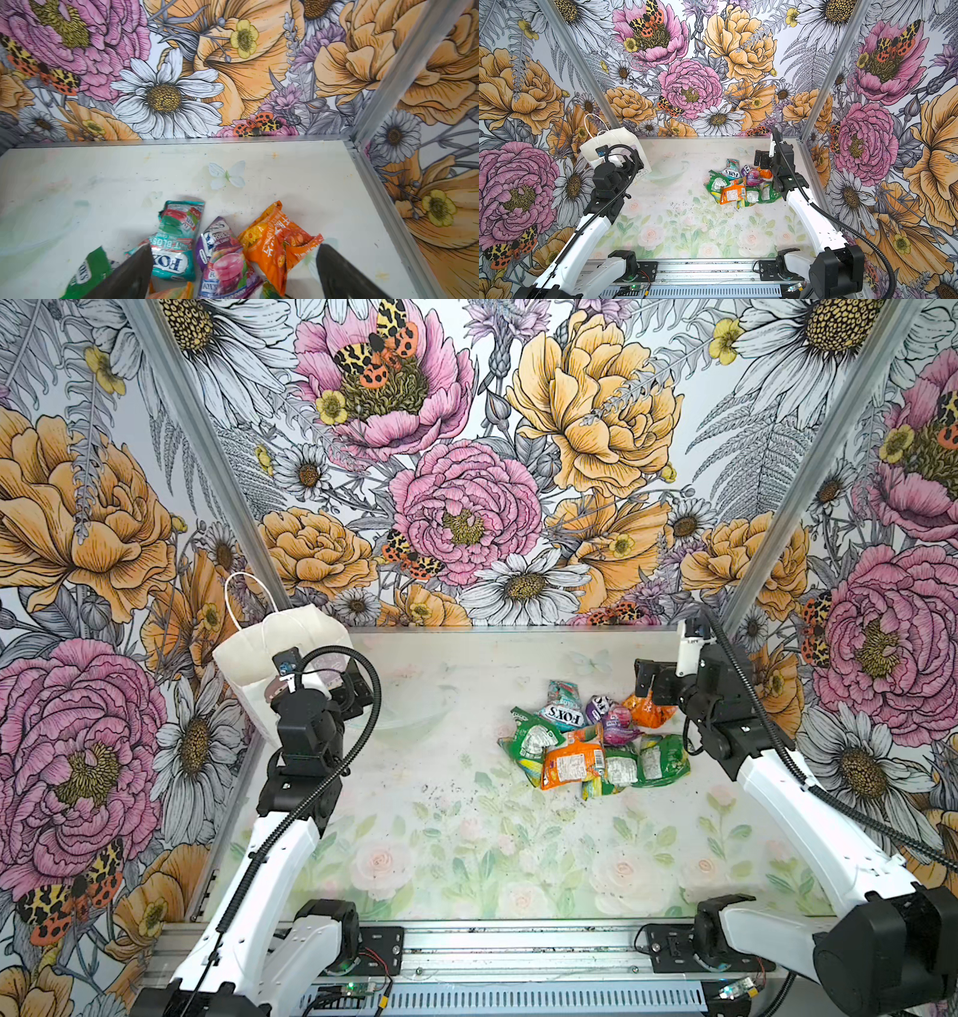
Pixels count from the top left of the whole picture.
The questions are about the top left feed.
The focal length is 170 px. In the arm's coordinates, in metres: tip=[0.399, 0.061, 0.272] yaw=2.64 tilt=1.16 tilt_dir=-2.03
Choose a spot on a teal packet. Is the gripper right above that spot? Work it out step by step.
Teal packet: pixel (179, 240)
Spot straight below the gripper: (245, 287)
Gap right in the picture ≈ -0.115 m
Gap up in the picture ≈ 0.064 m
Picture right, in the arm's axes = (cos(yaw), sin(yaw)) = (cos(2.64), sin(2.64)) = (-0.877, 0.481)
Picture up, in the arm's axes = (-sin(yaw), cos(yaw)) = (-0.481, -0.877)
Move = gap right × picture right + gap up × picture up = -0.115 × (-0.877, 0.481) + 0.064 × (-0.481, -0.877) = (0.070, -0.111) m
Target = tip + move = (0.399, 0.061) + (0.070, -0.111) = (0.469, -0.050) m
Length of the move = √(0.070² + (-0.111)²) = 0.131 m
Lined up (within 0.02 m)? 0.131 ≥ 0.02, so no
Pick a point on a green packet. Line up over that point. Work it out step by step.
Green packet: pixel (88, 269)
Spot straight below the gripper: (245, 287)
Gap right in the picture ≈ -0.242 m
Gap up in the picture ≈ 0.021 m
Picture right, in the arm's axes = (cos(yaw), sin(yaw)) = (cos(2.64), sin(2.64)) = (-0.877, 0.481)
Picture up, in the arm's axes = (-sin(yaw), cos(yaw)) = (-0.481, -0.877)
Move = gap right × picture right + gap up × picture up = -0.242 × (-0.877, 0.481) + 0.021 × (-0.481, -0.877) = (0.202, -0.135) m
Target = tip + move = (0.399, 0.061) + (0.202, -0.135) = (0.601, -0.074) m
Length of the move = √(0.202² + (-0.135)²) = 0.243 m
Lined up to begin with (within 0.02 m)? 0.243 ≥ 0.02, so no
